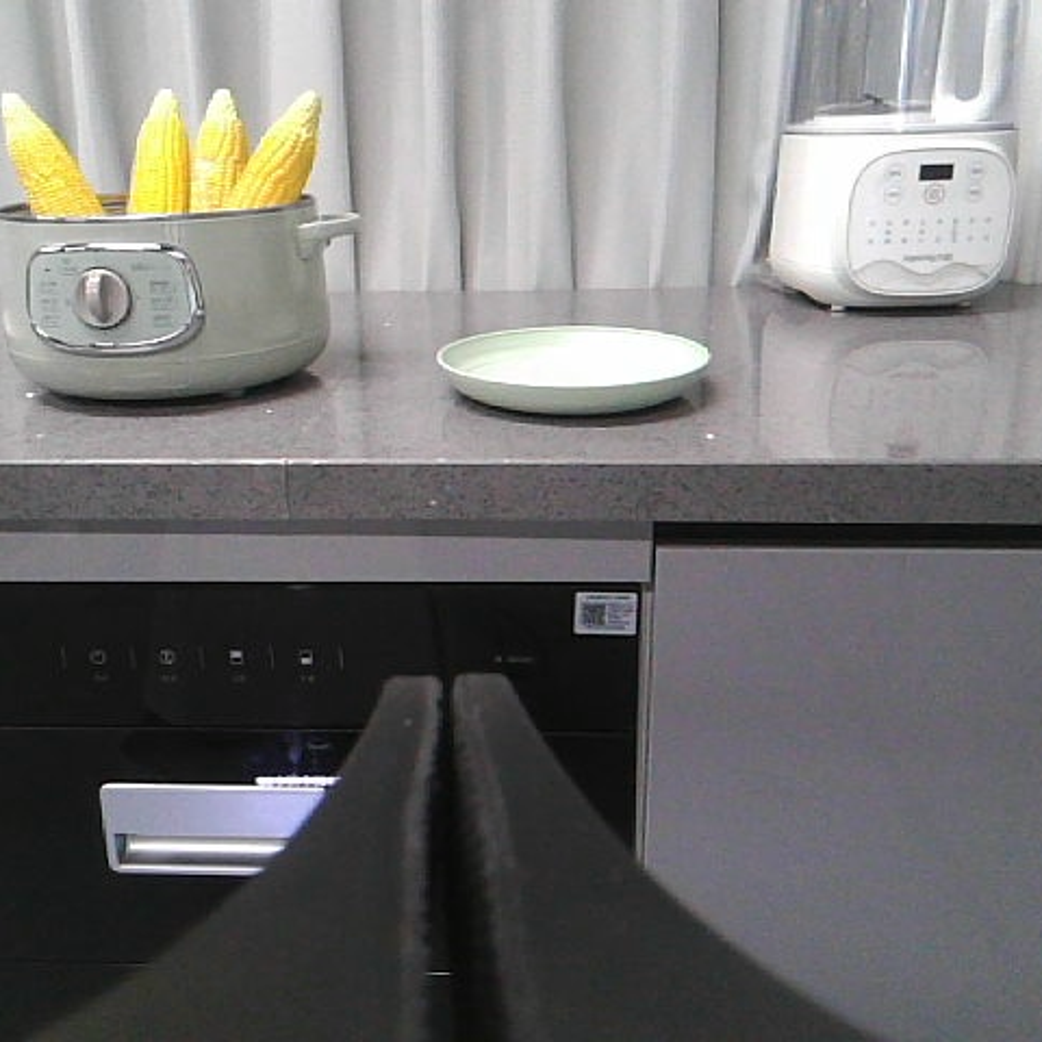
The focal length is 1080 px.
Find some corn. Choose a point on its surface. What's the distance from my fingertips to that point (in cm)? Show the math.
Where the fingertips would meet: at (447, 757), depth ≈ 12.0 cm
Corn: at (163, 159), depth ≈ 88.7 cm
Ahead = object depth - fingertip depth = 88.7 - 12.0 = 76.7 cm
Right of the fingertips ≈ -23.1 cm
Down from the fingertips ≈ -30.0 cm
Straight-line distance = sqrt(ahead^2 + right^2 + down^2) = sqrt(76.7^2 + (-23.1)^2 + (-30.0)^2) = 85.5 cm
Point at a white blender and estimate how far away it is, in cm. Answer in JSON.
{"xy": [895, 163], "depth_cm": 97.3}
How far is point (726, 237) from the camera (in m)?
1.218
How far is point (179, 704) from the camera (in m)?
0.739
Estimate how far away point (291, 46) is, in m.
1.171
